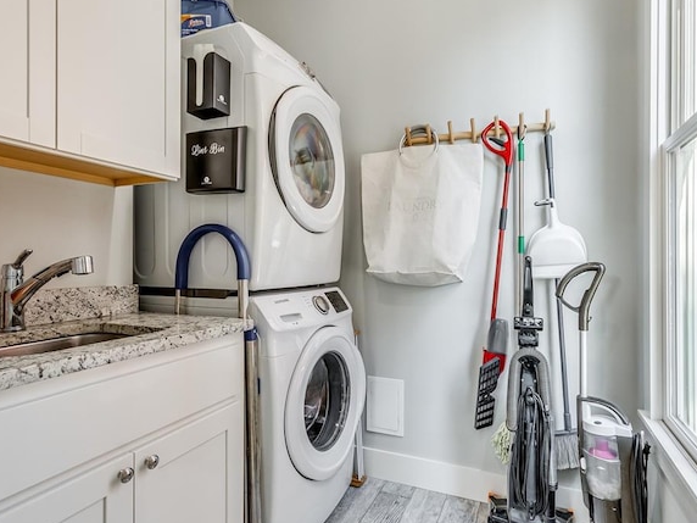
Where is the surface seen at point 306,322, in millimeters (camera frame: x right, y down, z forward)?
(-161, 236, 1603)

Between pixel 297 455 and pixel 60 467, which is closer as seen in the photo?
pixel 60 467

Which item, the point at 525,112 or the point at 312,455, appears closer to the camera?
the point at 312,455

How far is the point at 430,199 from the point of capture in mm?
1968

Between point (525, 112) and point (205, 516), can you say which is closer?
point (205, 516)

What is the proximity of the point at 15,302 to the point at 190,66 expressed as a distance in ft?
3.22

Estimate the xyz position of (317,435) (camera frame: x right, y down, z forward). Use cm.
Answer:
(-14, 77, 182)

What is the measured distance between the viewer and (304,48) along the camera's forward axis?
2.45 metres

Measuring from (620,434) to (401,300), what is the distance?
3.55ft

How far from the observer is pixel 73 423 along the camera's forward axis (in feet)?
2.93

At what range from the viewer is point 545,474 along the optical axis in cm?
161

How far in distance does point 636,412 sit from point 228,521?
1.70 metres

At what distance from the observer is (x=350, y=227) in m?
2.30

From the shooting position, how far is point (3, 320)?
1235 mm

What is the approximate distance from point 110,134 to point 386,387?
5.50 feet

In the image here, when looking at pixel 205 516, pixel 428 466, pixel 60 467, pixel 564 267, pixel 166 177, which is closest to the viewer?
pixel 60 467

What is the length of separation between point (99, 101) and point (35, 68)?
7.0 inches

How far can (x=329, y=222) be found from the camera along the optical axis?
6.09ft

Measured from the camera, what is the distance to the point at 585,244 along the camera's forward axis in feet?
6.02

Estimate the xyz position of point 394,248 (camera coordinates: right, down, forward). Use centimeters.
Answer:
(22, -6, 202)

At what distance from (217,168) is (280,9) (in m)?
1.54

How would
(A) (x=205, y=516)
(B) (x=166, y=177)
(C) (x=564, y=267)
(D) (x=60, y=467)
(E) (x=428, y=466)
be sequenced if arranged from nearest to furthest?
1. (D) (x=60, y=467)
2. (A) (x=205, y=516)
3. (B) (x=166, y=177)
4. (C) (x=564, y=267)
5. (E) (x=428, y=466)

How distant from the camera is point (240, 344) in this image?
142cm
